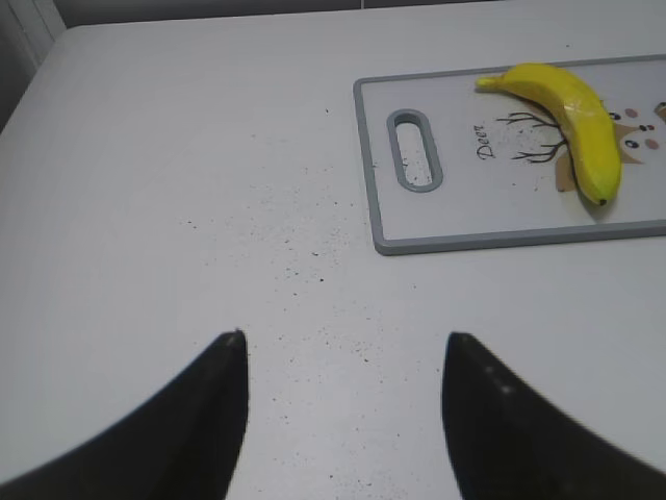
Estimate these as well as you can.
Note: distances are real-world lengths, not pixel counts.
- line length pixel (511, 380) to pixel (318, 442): 25.2 cm
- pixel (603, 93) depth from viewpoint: 50.9 cm
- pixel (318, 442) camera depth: 32.0 cm
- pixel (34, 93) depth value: 56.2 cm
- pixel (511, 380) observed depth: 9.4 cm
